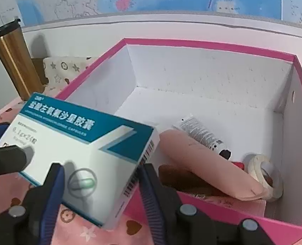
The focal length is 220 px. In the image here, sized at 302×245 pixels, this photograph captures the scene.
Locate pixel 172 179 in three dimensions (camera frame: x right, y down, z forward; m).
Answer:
(0.024, 0.059, 0.221)

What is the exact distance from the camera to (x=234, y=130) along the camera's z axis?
0.31 metres

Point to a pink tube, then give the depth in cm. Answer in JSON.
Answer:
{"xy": [208, 162], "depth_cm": 21.8}

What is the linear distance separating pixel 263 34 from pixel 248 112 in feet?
0.41

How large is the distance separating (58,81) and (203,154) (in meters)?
0.42

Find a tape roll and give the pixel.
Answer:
(264, 173)

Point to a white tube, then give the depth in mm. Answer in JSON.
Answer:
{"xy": [201, 134], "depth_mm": 290}

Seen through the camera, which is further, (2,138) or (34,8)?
(34,8)

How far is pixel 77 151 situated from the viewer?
12.7 cm

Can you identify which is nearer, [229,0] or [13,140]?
[13,140]

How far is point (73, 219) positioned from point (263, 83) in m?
0.33

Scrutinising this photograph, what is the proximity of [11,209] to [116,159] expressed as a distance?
0.07 m

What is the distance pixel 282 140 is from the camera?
27.8cm

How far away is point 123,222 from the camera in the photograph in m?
0.23

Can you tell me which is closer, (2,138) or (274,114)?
(2,138)

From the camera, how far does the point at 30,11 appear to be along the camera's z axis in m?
0.46

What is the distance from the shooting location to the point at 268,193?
0.20 metres

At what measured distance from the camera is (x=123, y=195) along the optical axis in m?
0.11

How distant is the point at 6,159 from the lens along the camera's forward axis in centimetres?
11.4

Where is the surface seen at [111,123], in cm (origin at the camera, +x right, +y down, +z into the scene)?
(-2.4, 0.1, 13.4)
